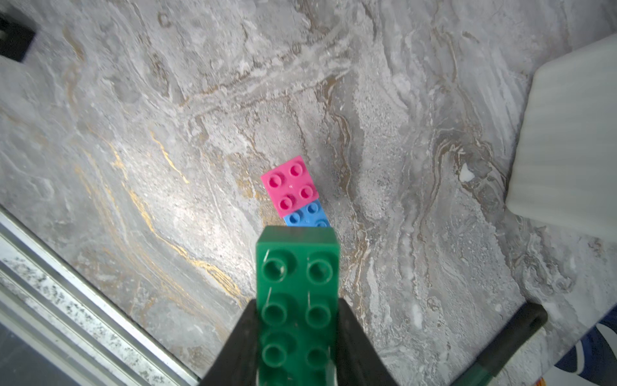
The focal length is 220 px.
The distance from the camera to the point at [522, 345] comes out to 29 cm.
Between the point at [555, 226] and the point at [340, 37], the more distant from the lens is the point at [555, 226].
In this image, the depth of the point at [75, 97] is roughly 21 cm.
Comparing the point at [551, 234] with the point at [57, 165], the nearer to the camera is the point at [57, 165].
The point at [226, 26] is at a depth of 22 cm.
